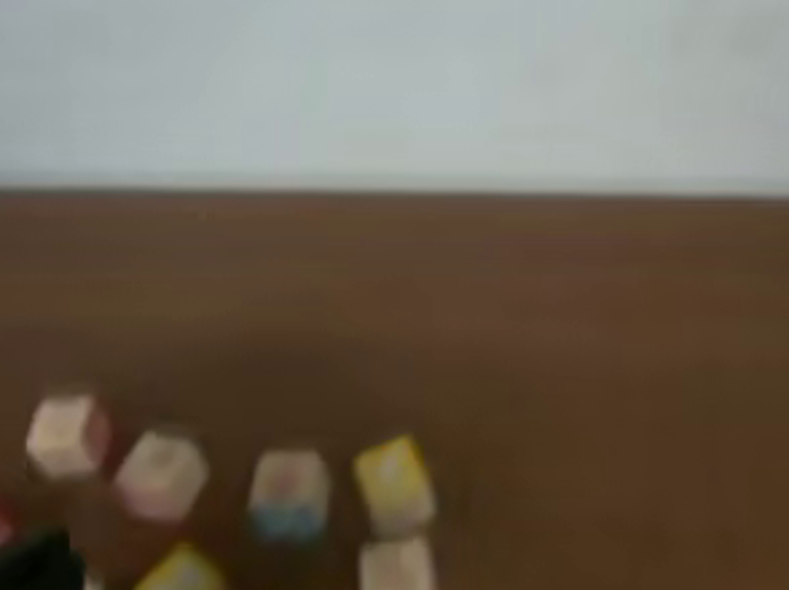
Input: How wide is the block located at (162, 473), for grasping purposes?
Output: 41 millimetres.
Input: From this vantage point, how far off is the block located at (162, 473)?
Output: 439 millimetres.
